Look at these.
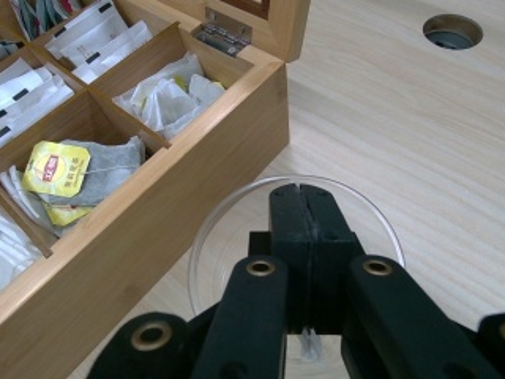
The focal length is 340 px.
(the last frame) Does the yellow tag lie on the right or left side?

left

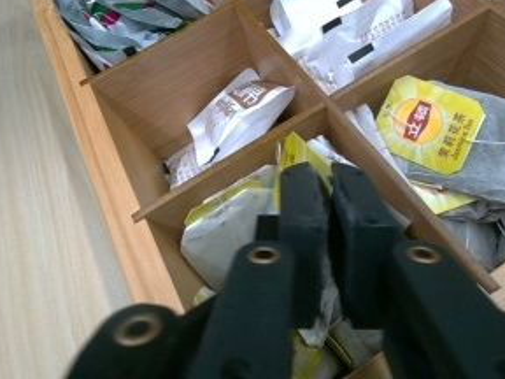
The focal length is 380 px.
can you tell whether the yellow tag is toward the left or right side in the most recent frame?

right

